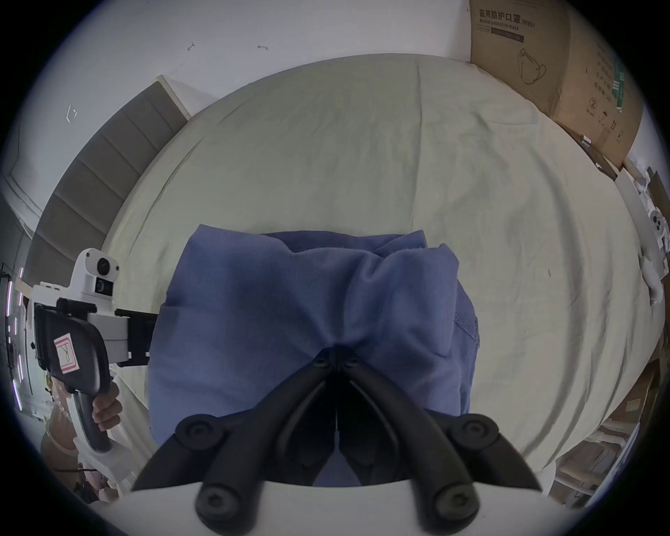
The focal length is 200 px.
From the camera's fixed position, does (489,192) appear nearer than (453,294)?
No

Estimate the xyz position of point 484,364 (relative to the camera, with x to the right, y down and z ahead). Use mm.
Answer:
(96, 62, 94)

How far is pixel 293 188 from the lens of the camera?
0.18 m

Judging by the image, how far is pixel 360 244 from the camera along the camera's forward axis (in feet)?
0.47

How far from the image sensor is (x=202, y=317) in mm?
146

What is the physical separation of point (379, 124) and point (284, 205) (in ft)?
0.54

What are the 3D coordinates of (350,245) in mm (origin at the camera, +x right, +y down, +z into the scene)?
(12, -17, 144)

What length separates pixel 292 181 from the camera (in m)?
0.19

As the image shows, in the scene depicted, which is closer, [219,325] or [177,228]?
[219,325]

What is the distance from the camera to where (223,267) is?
14.4 centimetres

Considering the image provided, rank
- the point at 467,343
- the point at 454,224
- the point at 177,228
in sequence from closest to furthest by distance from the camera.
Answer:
the point at 467,343 → the point at 454,224 → the point at 177,228

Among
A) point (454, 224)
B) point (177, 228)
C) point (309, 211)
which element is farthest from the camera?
point (177, 228)

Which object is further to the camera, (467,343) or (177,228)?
(177,228)

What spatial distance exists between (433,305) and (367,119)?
0.811 ft

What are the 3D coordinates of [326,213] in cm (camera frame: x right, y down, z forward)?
(-0.7, -4.7, 16.4)

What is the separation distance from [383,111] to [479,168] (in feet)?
0.53

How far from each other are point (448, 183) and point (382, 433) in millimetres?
187

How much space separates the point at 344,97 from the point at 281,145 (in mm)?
168

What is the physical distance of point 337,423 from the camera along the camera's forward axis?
0.271 ft

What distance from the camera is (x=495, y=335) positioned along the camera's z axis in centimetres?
9.9

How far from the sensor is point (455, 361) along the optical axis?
9.7 cm

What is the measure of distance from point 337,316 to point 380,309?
0.090 ft

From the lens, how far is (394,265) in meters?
0.12
